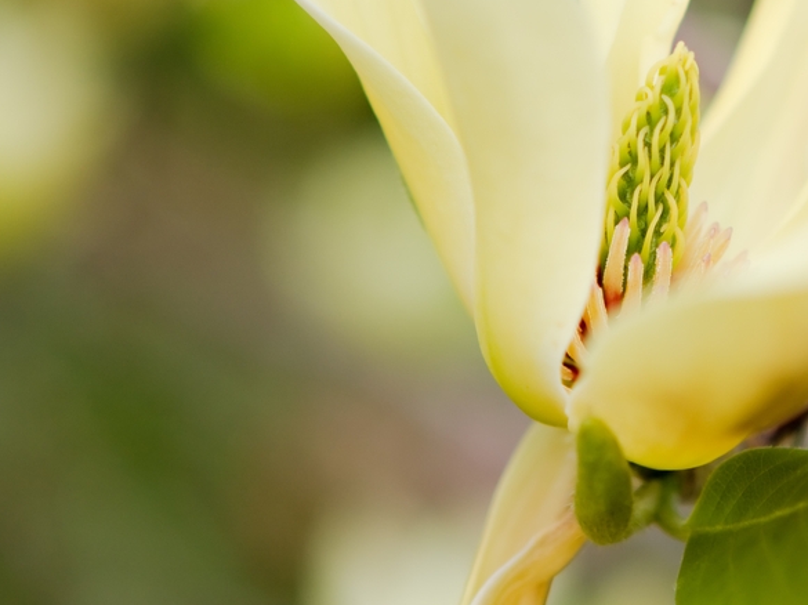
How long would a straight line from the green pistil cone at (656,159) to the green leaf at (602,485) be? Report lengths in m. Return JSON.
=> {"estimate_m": 0.046}
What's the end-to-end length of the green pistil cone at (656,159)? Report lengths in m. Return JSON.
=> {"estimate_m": 0.026}
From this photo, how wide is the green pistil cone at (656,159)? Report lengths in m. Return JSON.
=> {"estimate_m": 0.009}
